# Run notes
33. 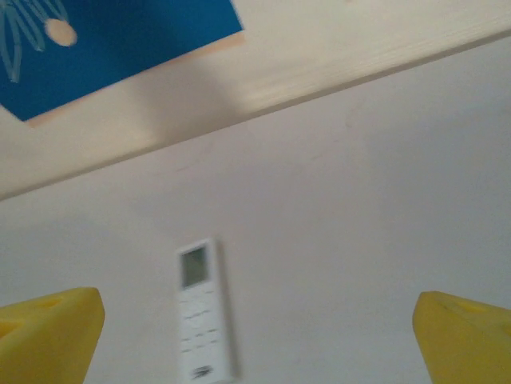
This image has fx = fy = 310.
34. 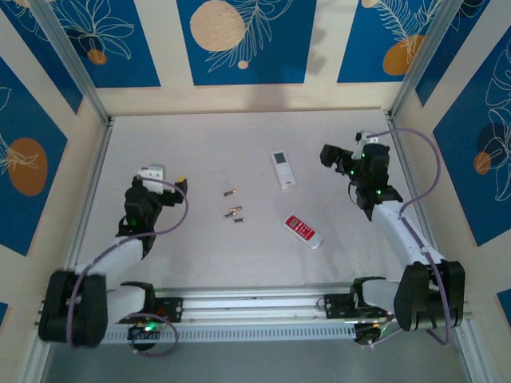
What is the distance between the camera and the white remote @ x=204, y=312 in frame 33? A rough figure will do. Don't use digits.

Thirty-four centimetres.

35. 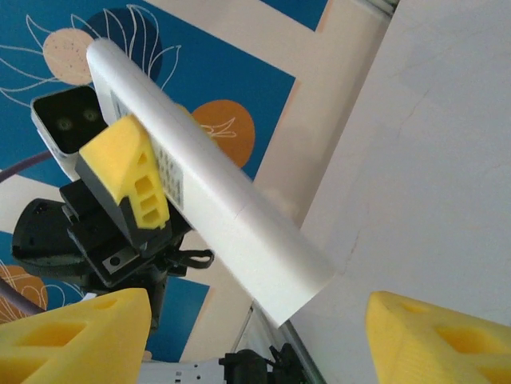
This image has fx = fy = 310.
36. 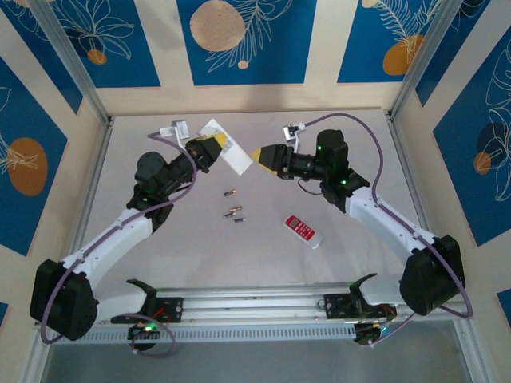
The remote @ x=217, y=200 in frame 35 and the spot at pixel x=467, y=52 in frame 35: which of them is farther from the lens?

The spot at pixel x=467, y=52 in frame 35.

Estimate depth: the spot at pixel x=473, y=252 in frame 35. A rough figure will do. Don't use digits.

Thirty-four centimetres.

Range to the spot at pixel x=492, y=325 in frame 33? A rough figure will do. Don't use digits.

Seven centimetres.

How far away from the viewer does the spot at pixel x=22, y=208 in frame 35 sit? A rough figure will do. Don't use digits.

Sixty-four centimetres.

